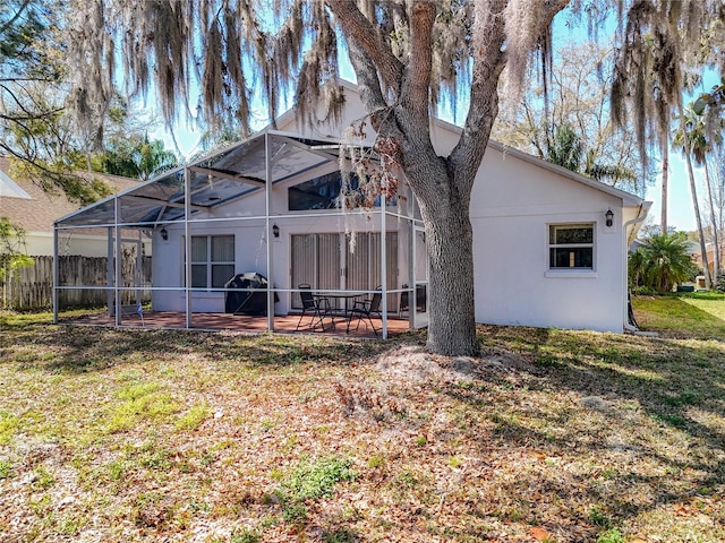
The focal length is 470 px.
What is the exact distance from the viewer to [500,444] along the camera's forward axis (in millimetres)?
3881

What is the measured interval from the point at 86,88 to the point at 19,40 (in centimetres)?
412

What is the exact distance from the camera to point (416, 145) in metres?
6.01

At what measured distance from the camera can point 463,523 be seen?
2812 mm

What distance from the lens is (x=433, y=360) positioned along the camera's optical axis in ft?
19.1

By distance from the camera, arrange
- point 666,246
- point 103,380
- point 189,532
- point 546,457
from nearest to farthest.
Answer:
1. point 189,532
2. point 546,457
3. point 103,380
4. point 666,246

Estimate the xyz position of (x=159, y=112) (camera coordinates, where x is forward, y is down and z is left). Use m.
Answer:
(7.69, -2.59, 3.30)

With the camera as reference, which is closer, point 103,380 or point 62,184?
point 103,380

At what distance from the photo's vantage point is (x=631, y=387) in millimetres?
5418

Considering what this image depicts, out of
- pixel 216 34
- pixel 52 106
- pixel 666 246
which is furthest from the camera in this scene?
pixel 666 246

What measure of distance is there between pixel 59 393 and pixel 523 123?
18670 mm

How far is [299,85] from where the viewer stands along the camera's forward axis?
24.5 feet

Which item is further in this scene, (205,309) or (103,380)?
(205,309)

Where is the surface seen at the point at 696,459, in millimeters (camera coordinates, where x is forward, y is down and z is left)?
(3605, 1436, -2541)

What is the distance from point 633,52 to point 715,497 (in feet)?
19.7

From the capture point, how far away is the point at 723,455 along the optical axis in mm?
3676

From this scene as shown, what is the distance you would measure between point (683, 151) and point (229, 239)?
2400cm

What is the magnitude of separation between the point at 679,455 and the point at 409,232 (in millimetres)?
6534

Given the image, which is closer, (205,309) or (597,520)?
(597,520)

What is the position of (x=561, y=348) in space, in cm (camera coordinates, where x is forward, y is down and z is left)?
(746, 122, -313)

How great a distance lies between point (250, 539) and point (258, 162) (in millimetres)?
8379

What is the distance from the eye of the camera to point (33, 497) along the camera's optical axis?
3162 mm

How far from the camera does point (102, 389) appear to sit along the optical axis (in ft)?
18.1
